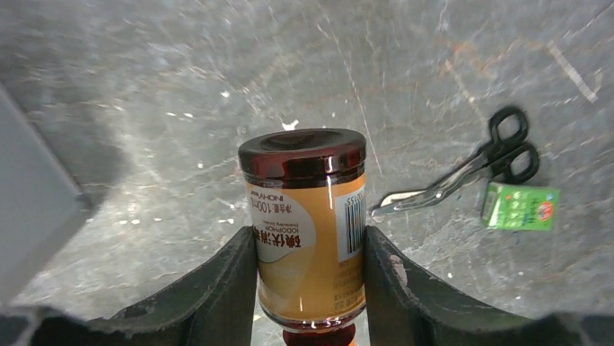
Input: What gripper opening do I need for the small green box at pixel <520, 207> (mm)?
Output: It measures about 34mm.
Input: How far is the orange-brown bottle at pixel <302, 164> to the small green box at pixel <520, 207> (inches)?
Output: Straight line: 9.5in.
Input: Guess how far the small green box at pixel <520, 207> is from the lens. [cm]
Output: I'd estimate 29.9cm.
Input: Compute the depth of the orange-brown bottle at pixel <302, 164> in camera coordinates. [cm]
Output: It's roughly 12.2cm from the lens.
